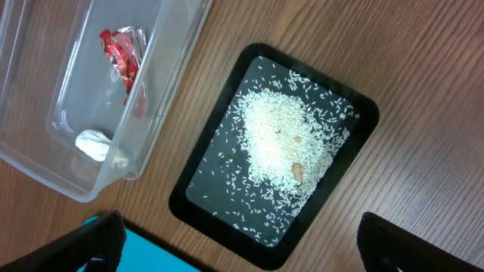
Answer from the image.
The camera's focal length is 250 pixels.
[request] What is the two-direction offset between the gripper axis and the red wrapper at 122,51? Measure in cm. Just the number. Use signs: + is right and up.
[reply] [-17.1, 3.5]
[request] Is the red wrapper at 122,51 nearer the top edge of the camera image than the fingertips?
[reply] yes
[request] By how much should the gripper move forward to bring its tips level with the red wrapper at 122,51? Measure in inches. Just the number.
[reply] 11.6
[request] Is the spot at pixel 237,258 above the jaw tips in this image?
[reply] no
